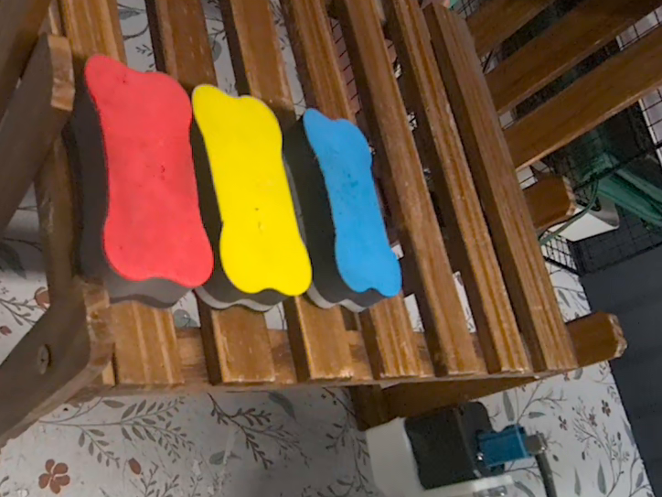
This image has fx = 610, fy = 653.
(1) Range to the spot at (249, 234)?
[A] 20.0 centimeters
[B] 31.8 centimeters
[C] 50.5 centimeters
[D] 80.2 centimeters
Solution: A
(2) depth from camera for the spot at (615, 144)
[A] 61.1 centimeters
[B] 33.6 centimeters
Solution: A
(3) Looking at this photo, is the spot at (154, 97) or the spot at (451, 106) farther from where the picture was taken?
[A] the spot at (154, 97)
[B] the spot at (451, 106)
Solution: B
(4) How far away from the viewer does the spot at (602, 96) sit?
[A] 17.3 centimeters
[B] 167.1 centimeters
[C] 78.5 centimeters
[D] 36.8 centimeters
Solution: D
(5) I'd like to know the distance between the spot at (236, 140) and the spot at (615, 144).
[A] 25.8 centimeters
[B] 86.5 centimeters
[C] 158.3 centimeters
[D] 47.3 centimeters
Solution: D
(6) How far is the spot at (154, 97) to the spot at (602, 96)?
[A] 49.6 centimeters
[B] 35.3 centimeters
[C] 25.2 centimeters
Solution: C
